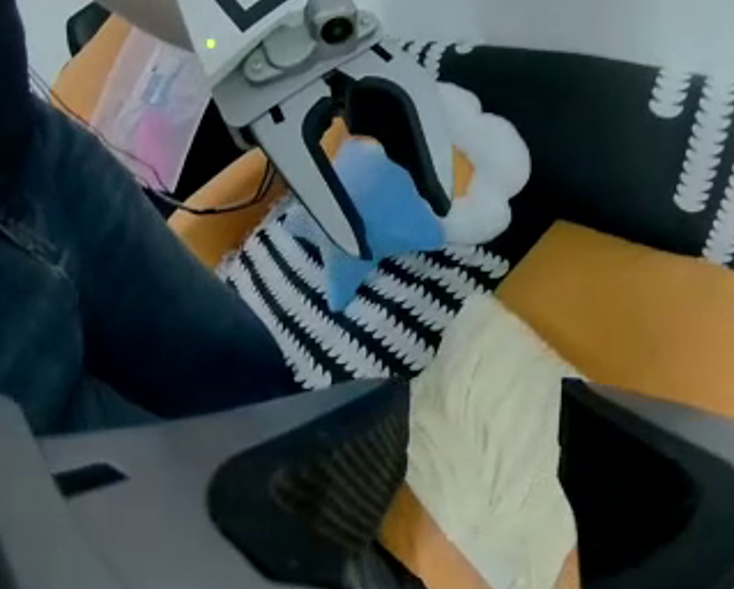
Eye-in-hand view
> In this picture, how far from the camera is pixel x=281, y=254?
0.856 m
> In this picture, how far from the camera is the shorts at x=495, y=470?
0.284 m
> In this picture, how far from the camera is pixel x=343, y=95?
0.193 m
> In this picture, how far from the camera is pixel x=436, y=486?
0.315 m
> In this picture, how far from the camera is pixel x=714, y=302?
0.273 m
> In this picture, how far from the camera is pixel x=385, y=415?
0.096 m
